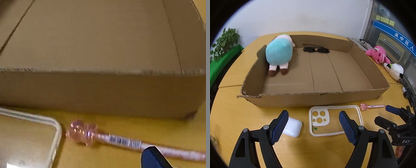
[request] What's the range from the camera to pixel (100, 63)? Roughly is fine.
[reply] 24 centimeters or so.
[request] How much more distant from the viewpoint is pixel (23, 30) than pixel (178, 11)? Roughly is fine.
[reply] I'd say 6 centimeters.
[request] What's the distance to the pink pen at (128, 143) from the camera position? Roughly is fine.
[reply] Around 17 centimeters.
